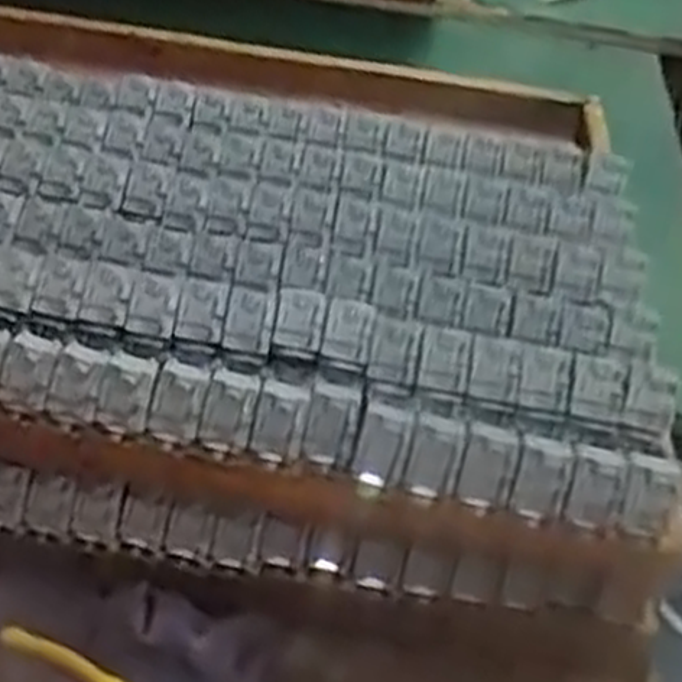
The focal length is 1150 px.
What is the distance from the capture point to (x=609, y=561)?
1.843 ft

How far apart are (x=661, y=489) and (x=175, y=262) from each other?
0.824ft

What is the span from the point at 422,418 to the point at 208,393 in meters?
0.098

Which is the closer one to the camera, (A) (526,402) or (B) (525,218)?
(A) (526,402)

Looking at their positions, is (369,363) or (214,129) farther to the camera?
(214,129)

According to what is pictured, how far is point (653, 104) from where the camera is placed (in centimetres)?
106.9

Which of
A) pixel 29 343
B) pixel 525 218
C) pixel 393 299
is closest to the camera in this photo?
pixel 29 343

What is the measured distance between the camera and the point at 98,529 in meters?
0.573

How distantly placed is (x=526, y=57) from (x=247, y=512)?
0.694m

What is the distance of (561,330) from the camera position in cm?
59.0

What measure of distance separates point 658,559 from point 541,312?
12.7 cm

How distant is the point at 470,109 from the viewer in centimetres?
83.1

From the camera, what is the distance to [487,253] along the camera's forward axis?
63.1 centimetres

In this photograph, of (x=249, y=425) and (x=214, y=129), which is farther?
(x=214, y=129)

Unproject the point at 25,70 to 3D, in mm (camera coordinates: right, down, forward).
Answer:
(-196, -168, 688)

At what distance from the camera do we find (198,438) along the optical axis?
0.532 meters

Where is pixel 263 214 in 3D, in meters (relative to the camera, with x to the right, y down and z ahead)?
(-0.042, -0.070, 0.630)

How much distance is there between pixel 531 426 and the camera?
0.558 metres

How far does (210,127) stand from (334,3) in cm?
50.7

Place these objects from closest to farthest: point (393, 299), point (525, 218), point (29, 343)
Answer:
point (29, 343) < point (393, 299) < point (525, 218)

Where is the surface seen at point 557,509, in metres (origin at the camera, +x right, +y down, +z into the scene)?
(0.095, 0.074, 0.538)

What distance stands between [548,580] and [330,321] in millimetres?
160

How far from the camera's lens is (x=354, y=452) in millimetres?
536
